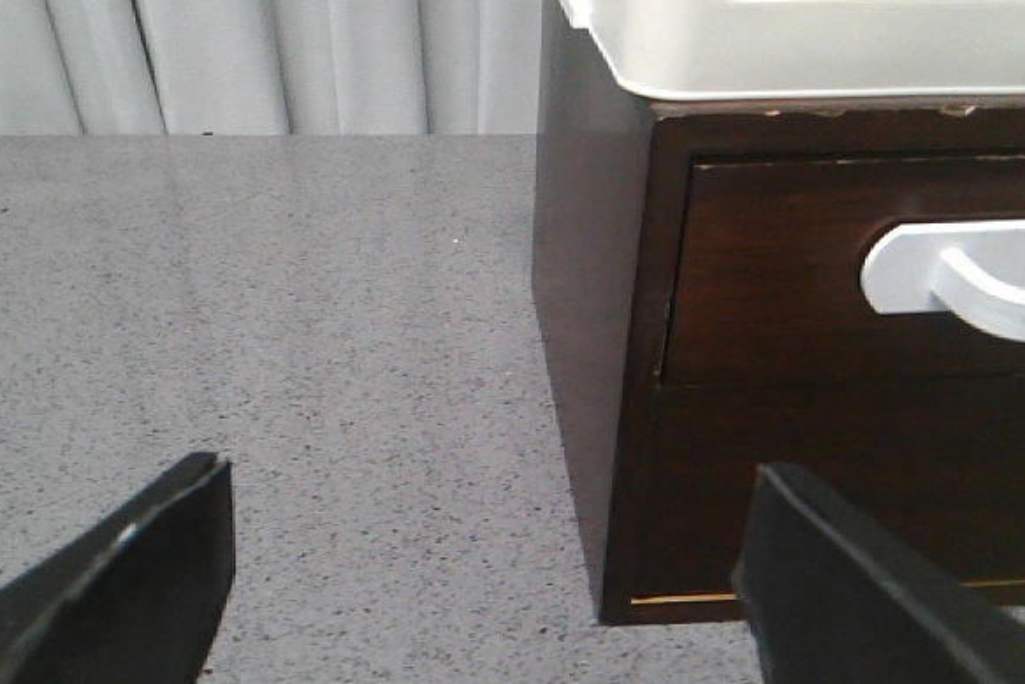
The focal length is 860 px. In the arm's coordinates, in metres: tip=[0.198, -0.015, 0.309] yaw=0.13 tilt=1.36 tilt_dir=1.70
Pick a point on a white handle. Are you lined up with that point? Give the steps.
White handle: pixel (922, 268)
Where the gripper would land if lowered straight down: below the image
Gap right in the image ~ 0.130 m
Gap up in the image ~ 0.141 m
Image right, in the arm's axes = (cos(yaw), sin(yaw)) = (cos(0.13), sin(0.13)) = (0.992, 0.130)
Image up, in the arm's axes = (-sin(yaw), cos(yaw)) = (-0.130, 0.992)
Move = gap right * image right + gap up * image up = 0.130 * (0.992, 0.130) + 0.141 * (-0.130, 0.992) = (0.111, 0.157) m
New position = tip + move = (0.198, -0.015) + (0.111, 0.157) = (0.309, 0.142) m
Length of the move = sqrt(0.111**2 + 0.157**2) = 0.192 m
Lined up (within 0.02 m)? 0.192 >= 0.02, so no
